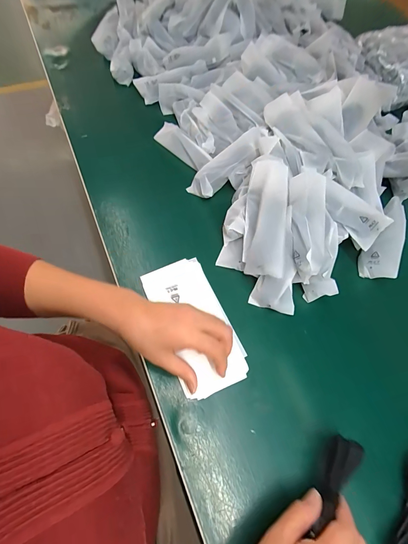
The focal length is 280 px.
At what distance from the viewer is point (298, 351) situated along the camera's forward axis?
1.331 feet

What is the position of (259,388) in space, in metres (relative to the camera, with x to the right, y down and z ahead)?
(0.071, 0.150, 0.361)

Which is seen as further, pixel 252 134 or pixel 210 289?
pixel 252 134

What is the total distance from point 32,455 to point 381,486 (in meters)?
0.383

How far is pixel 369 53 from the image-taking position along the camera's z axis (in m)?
0.630

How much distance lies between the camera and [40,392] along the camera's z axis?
20.2cm

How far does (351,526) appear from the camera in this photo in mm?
264

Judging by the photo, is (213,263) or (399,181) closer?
(213,263)

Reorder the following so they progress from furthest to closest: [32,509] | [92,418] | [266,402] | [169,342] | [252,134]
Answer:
[252,134] → [266,402] → [169,342] → [92,418] → [32,509]

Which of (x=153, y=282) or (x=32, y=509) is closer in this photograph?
(x=32, y=509)

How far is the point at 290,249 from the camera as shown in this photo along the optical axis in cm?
39.4

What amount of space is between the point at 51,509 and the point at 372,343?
1.540 ft

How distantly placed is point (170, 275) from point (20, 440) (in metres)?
0.251

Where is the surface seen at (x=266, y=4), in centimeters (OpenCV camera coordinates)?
(13.7, -58.6, 61.8)

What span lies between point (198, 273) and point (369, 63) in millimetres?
643

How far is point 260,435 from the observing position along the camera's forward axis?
1.105ft

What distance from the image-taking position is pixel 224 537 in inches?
11.57

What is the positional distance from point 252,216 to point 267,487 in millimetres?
335

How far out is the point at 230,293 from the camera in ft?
1.352

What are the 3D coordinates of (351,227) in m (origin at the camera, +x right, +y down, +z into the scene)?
(0.219, -0.067, 0.421)

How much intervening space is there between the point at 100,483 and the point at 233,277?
28.5 centimetres

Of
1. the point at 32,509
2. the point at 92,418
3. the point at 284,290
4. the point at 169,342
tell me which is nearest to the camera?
the point at 32,509

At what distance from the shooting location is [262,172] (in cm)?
41.1
